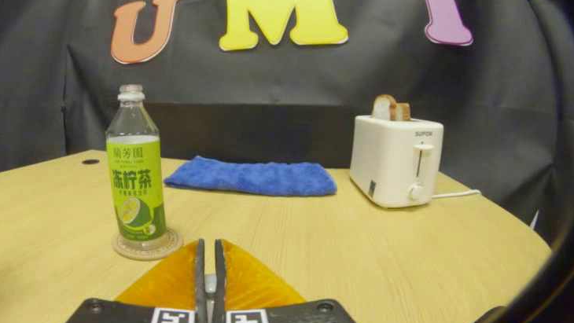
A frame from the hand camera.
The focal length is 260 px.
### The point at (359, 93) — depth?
0.566m

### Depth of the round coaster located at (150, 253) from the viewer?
0.236m

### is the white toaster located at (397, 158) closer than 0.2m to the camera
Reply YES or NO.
NO

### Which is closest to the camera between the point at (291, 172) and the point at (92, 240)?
the point at (92, 240)

